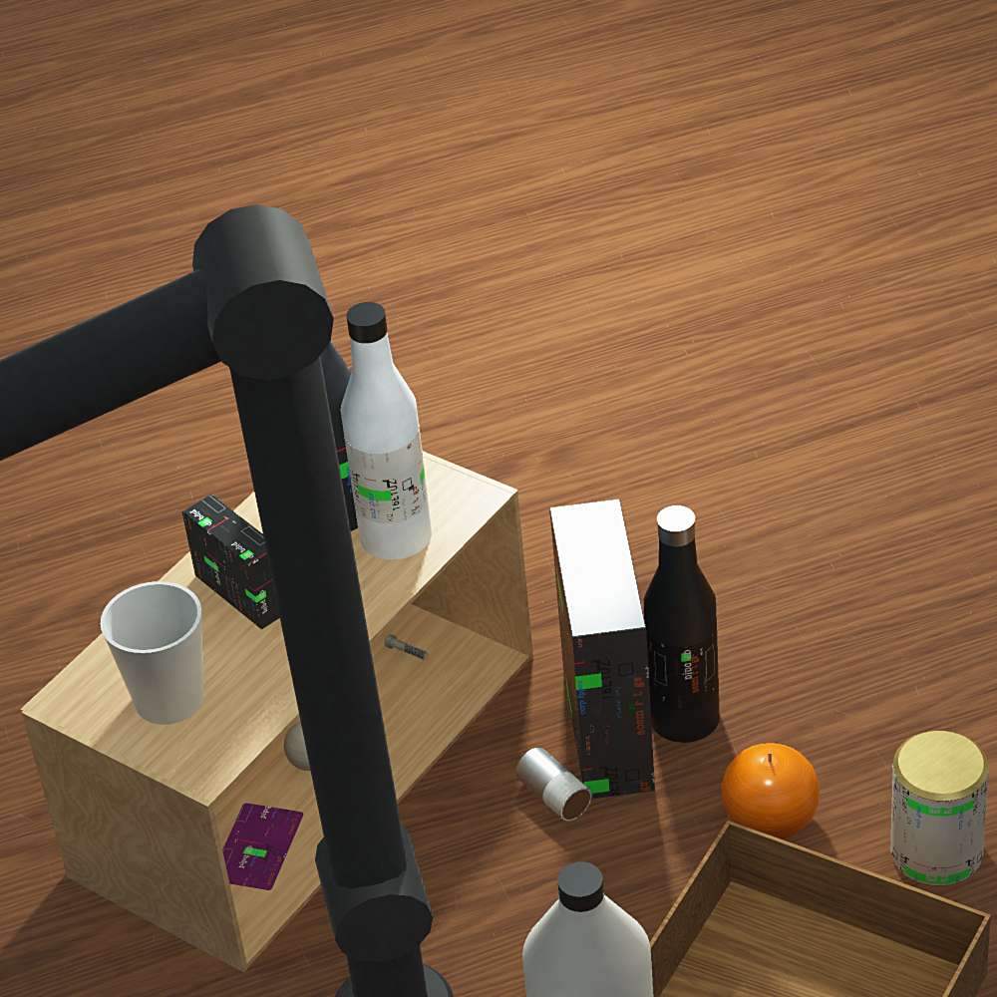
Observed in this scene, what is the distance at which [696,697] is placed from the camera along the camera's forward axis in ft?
7.557

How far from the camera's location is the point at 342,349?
109.08 inches

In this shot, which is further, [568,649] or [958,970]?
[568,649]

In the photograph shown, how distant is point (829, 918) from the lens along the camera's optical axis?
2182mm

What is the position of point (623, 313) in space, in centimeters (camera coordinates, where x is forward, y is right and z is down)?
(278.0, 12.6, -18.7)

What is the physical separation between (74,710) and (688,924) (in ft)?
1.665

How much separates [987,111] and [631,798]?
3.465 ft

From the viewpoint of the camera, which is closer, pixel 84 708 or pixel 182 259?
pixel 84 708

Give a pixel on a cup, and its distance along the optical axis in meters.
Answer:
[158,649], 2.058 meters

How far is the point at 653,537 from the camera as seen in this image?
2.530m

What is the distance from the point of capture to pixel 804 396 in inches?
104.84

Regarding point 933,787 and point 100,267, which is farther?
point 100,267

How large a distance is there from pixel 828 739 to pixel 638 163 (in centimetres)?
86.6

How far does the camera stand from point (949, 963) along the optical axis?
214.0 cm

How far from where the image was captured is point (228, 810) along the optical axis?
7.590 feet

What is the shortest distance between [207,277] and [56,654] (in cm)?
91.5

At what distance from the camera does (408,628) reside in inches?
96.80

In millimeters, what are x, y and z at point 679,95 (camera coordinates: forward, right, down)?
(3062, 201, -448)
